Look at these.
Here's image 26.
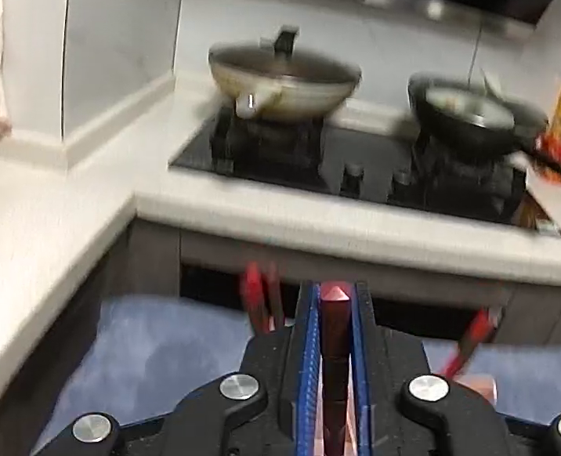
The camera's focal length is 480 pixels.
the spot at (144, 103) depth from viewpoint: 1061 millimeters
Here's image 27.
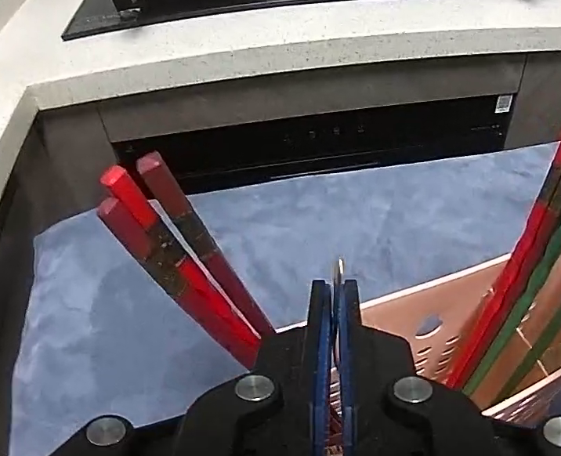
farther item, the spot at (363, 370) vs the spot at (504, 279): The spot at (504, 279)
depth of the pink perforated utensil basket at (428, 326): 240 millimeters
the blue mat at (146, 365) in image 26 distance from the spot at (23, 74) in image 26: 517 millimeters
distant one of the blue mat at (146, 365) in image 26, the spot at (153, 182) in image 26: The spot at (153, 182) in image 26
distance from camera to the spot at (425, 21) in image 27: 549 millimeters
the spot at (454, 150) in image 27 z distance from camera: 715 millimeters
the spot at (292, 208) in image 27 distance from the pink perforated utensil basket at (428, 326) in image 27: 217 millimeters
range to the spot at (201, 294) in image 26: 866 millimeters
